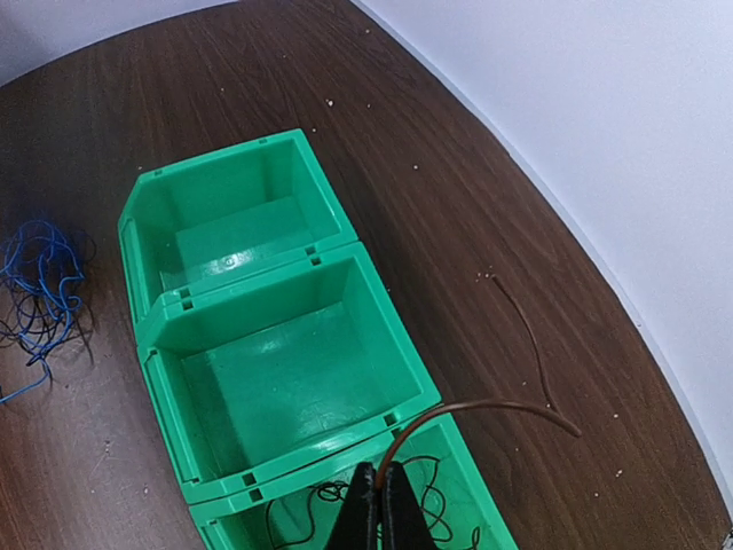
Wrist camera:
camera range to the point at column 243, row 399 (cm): 27.7
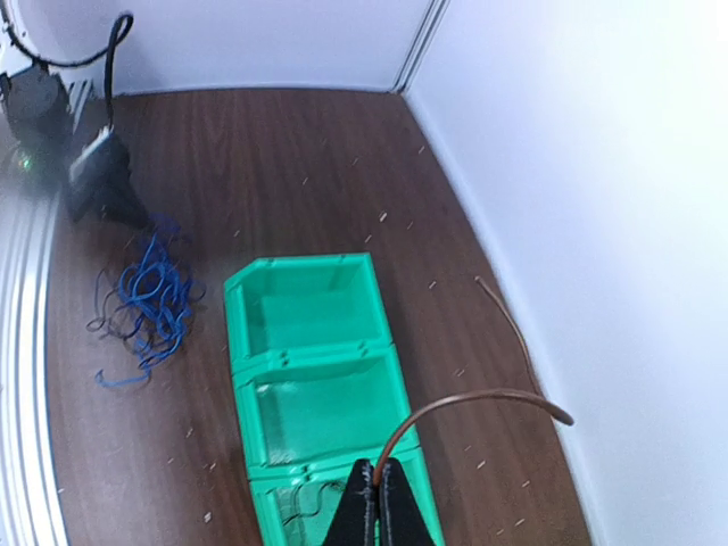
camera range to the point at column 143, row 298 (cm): 44.1
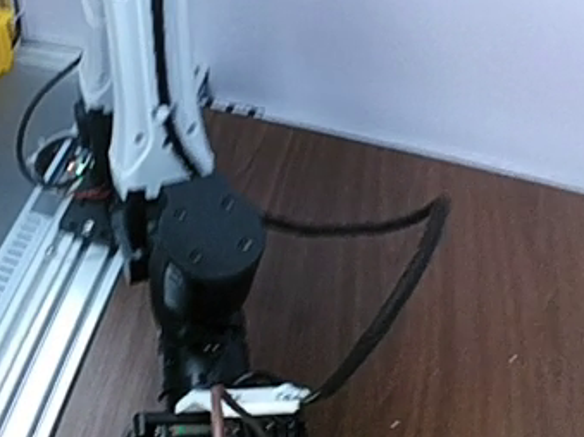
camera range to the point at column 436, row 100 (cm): 74.8
